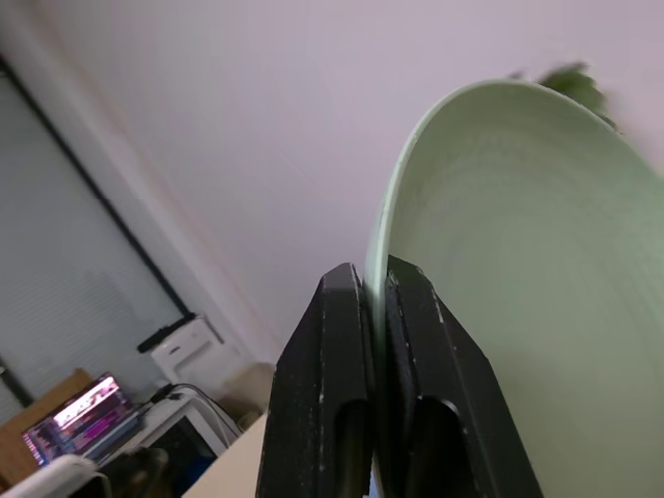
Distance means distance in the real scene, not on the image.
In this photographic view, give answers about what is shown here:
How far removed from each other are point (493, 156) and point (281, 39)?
0.82 meters

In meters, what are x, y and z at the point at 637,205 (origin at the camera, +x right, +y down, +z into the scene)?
(0.138, -0.019, 0.180)

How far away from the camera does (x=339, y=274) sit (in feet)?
0.28

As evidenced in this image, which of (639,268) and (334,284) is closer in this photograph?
(334,284)

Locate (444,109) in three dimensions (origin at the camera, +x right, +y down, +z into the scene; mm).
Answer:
(34, -41, 119)

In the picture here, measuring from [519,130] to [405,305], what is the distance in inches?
4.42

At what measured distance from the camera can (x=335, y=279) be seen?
0.08 m

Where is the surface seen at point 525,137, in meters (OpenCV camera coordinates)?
(0.076, -0.042, 0.154)

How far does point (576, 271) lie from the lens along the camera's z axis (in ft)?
0.54

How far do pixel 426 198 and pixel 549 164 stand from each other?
72 mm

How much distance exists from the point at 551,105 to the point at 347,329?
137 millimetres

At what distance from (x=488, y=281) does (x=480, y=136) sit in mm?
50

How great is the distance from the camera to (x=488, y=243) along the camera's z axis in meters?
0.14

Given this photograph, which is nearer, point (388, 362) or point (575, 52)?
point (388, 362)

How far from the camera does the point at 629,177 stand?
0.583 ft

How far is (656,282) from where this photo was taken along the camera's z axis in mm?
179

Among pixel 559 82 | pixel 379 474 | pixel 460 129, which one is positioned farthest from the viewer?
pixel 559 82

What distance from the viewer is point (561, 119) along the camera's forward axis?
0.523 feet

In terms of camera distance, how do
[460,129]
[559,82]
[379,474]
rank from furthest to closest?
1. [559,82]
2. [460,129]
3. [379,474]

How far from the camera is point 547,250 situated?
160 mm

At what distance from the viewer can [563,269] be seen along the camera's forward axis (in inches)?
6.40
